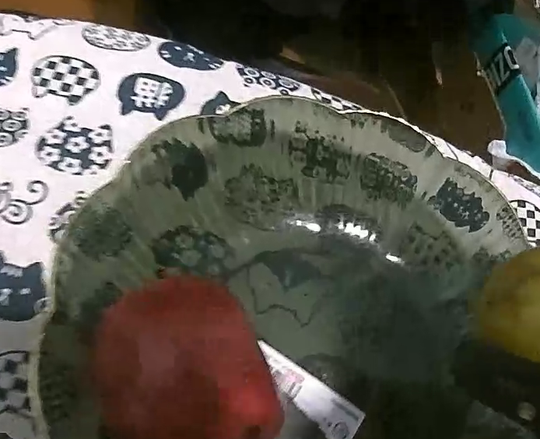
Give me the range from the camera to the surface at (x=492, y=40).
52.7 cm
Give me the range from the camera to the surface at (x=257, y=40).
72.2 cm
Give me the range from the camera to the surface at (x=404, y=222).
27.5 cm
